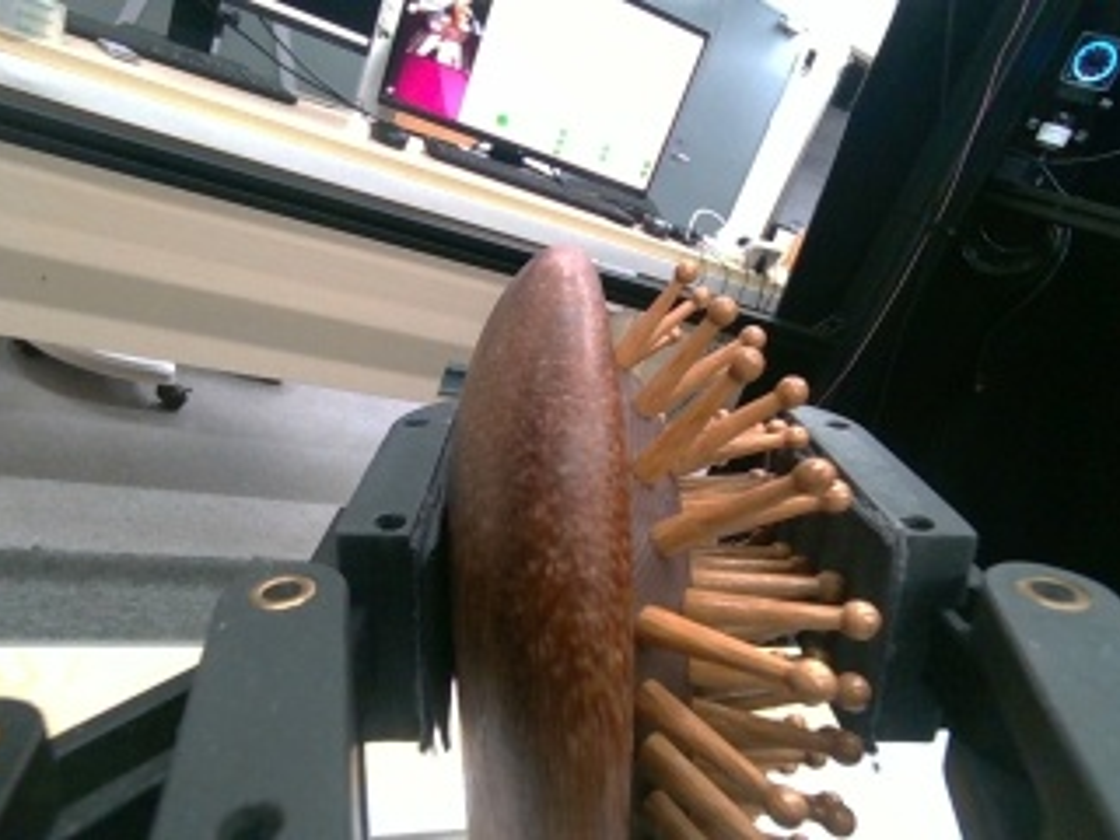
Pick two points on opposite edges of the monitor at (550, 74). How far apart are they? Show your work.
Actual size ≈ 60.1 cm
Opposite edges: (396, 36), (678, 107)
Size in pixels = √((678 − 396)² + (107 − 36)²) = 291 px
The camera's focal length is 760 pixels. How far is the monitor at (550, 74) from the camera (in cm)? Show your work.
Distance from the camera = focal length × actual size / size in pixels = 760 × 60.1 / 291 = 157.0 cm
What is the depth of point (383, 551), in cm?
7.8
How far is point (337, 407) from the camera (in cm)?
198.4
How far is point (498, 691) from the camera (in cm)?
7.0
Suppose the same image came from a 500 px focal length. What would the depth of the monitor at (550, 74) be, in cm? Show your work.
Distance from the camera = focal length × actual size / size in pixels = 500 × 60.1 / 291 = 103.3 cm
